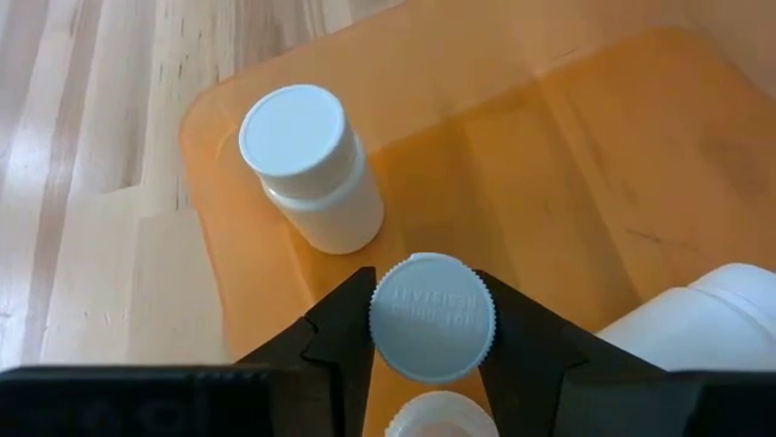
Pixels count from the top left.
<question>Say how far the tool tip is from the pill bottle @ (433,318). Measure in cm. Answer in JSON.</question>
<answer>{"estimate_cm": 2.8}</answer>
